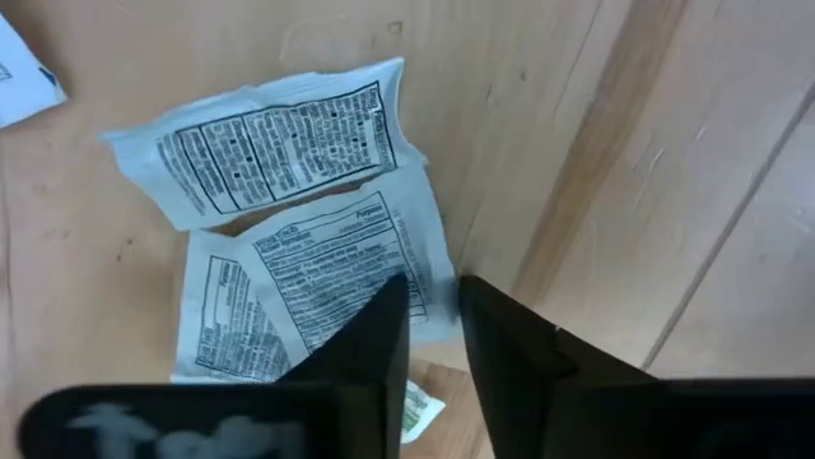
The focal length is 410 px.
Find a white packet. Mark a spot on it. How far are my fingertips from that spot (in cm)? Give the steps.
Where the fingertips would meet: at (445, 301), depth: about 10.9 cm
White packet: at (264, 144), depth: about 10.3 cm
Forward = object depth - fingertip depth = 10.3 - 10.9 = -0.6 cm
Right of the fingertips: about -4.6 cm
Down from the fingertips: about -4.0 cm
Distance = sqrt(forward^2 + right^2 + down^2) = sqrt((-0.6)^2 + (-4.6)^2 + (-4.0)^2) = 6.1 cm
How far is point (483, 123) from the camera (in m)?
0.10
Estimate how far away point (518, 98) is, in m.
0.10
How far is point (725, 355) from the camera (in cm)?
12.8
